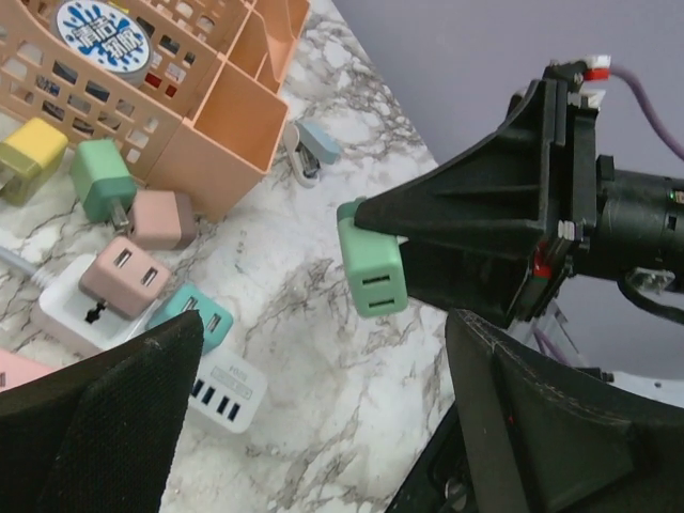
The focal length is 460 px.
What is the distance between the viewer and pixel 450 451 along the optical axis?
470 millimetres

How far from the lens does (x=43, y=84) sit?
312 mm

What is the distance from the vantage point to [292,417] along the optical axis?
382 millimetres

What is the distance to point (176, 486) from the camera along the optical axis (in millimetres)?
308

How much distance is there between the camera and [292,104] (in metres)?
0.54

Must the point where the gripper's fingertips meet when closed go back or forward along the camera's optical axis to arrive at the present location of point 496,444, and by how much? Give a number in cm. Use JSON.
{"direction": "back", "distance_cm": 4.8}

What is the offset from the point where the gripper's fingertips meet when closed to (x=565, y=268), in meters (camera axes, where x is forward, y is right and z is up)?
(0.049, 0.102, 0.015)

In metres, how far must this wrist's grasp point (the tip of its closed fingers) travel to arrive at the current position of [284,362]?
0.26

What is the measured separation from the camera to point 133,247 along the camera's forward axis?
0.28 m

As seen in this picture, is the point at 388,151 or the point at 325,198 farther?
the point at 388,151

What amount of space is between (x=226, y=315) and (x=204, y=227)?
0.13 m

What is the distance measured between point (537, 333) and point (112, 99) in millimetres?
607

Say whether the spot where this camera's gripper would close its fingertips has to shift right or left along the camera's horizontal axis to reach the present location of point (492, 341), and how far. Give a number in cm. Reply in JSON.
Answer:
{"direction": "right", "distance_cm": 4.2}

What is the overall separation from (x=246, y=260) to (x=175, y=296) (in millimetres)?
136

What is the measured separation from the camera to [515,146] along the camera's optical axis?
221mm

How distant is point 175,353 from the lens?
12.3 centimetres

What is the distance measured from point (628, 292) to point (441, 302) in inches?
3.67

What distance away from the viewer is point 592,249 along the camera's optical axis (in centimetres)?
21.6

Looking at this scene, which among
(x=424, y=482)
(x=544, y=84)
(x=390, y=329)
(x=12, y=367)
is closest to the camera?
(x=544, y=84)

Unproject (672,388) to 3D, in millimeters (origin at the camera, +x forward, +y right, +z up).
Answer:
(389, 284, -113)

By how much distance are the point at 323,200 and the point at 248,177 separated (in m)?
0.16

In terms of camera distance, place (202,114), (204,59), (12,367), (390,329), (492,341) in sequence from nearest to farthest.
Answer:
(492,341), (12,367), (204,59), (202,114), (390,329)

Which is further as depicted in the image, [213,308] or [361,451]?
[361,451]

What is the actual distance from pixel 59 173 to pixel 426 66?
530 millimetres

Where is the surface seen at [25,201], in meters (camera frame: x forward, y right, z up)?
(0.310, -0.212, 0.037)

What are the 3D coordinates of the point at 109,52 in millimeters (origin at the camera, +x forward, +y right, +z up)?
(317, -159, 139)

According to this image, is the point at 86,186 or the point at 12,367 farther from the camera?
the point at 86,186
